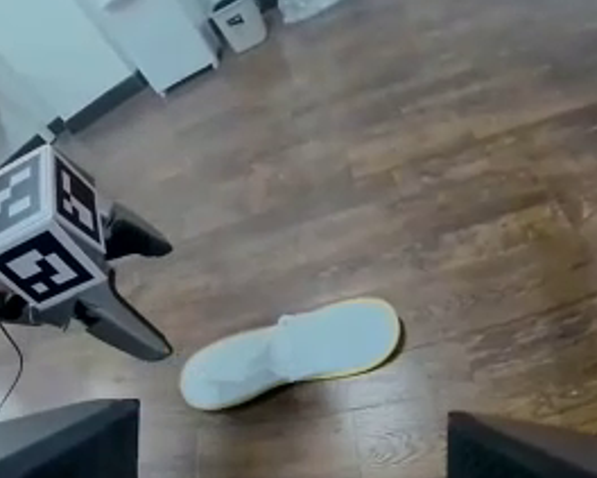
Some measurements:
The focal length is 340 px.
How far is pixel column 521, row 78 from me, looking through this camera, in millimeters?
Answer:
648 millimetres
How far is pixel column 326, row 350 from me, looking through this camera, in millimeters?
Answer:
488 millimetres
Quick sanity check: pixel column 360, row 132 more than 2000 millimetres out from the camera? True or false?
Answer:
false
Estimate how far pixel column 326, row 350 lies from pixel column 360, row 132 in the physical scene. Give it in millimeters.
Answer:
483 millimetres
